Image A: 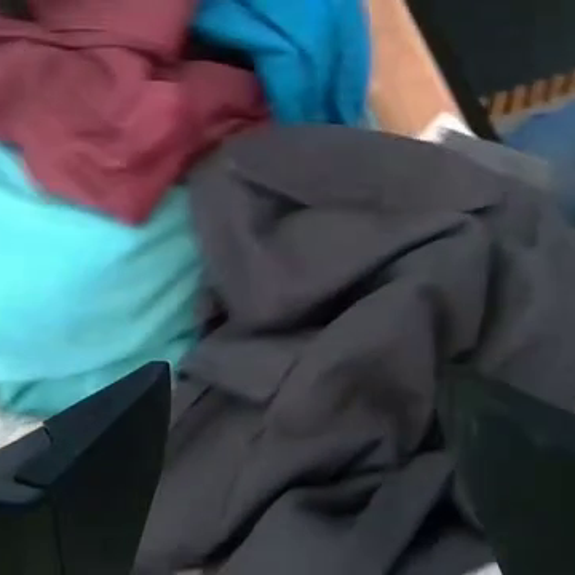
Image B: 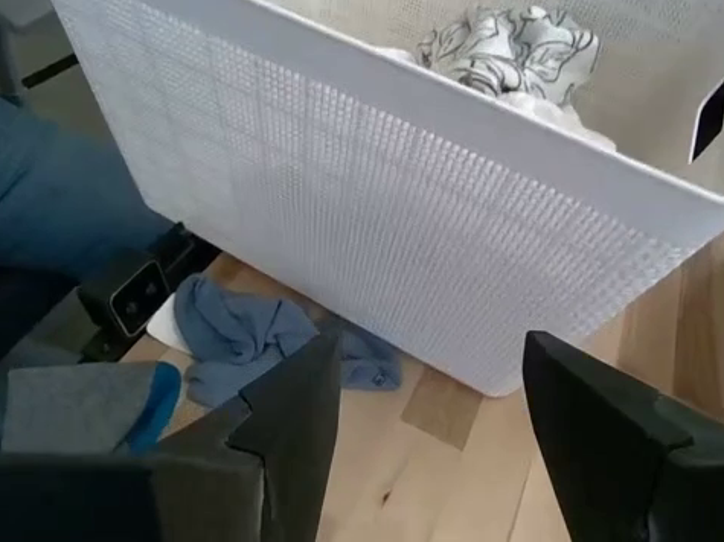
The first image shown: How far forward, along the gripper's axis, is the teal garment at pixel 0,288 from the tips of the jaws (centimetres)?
About 11.7 centimeters.
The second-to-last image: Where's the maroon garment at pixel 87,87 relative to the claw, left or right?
left
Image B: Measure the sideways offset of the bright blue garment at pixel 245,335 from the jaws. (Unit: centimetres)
Maybe 10.1 centimeters left.
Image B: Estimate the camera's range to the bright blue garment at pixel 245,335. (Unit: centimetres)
Its depth is about 33.0 centimeters.
